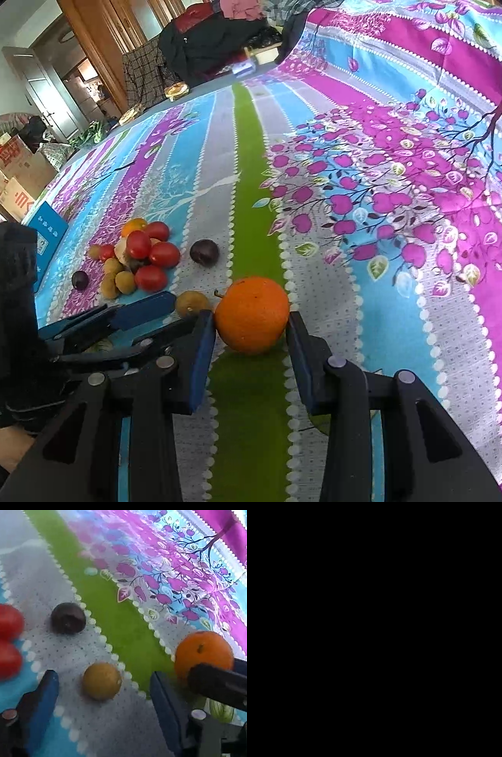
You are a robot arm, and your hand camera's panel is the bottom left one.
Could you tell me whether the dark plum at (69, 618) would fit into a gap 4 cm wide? Yes.
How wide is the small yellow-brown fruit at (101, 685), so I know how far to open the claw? The small yellow-brown fruit at (101, 685): about 2.4 cm.
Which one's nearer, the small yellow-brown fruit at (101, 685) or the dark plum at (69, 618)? The small yellow-brown fruit, it seems.
